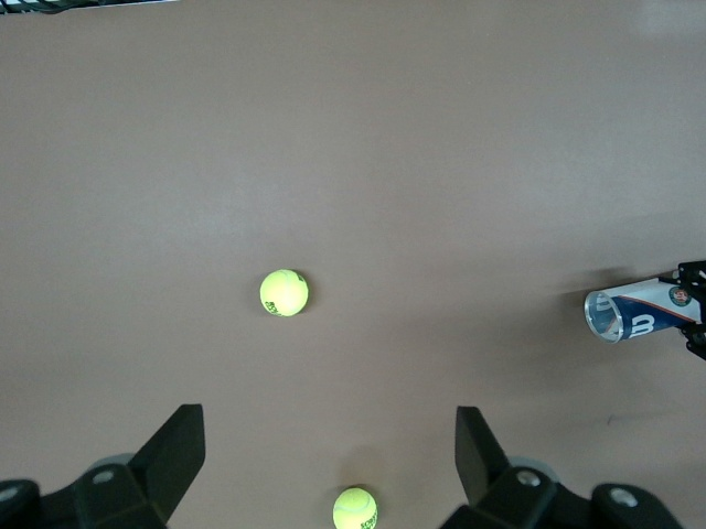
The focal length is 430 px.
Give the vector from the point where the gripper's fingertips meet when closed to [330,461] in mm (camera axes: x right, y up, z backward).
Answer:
(-31, -242, -510)

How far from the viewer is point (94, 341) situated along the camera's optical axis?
65.8 centimetres

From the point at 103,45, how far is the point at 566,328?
811mm

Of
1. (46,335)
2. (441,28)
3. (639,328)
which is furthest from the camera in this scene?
(46,335)

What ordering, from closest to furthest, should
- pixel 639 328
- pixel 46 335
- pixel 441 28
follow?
pixel 639 328 < pixel 441 28 < pixel 46 335

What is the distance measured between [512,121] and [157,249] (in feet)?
1.852

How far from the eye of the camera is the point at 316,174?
635 millimetres

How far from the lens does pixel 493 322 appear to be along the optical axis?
0.654m

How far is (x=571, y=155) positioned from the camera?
0.632 meters

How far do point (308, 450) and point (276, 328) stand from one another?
0.201m

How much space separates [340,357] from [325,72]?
1.400 feet

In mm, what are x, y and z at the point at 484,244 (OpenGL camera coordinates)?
(193, 38, -643)

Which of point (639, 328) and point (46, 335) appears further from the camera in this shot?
point (46, 335)

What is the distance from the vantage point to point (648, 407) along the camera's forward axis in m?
0.664

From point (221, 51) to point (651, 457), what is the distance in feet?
2.984

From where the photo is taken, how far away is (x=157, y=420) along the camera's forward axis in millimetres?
669

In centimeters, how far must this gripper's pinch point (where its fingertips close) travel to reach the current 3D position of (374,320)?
49.2

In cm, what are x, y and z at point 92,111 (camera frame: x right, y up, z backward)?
(-39.2, 23.4, -62.8)

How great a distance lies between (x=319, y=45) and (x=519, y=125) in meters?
0.315

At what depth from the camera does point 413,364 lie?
0.660 metres

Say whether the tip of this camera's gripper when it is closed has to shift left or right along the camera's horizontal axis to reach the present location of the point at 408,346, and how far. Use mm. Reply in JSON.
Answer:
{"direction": "right", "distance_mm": 91}

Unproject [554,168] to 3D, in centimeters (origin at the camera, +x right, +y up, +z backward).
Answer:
(29.5, 15.1, -63.3)

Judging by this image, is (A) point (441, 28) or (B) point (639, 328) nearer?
(B) point (639, 328)

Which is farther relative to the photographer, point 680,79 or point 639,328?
point 680,79

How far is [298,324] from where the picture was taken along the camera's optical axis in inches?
25.80

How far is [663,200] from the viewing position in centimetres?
63.7

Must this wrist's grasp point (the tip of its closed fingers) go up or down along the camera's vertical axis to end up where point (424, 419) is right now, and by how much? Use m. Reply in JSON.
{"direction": "down", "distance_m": 0.173}
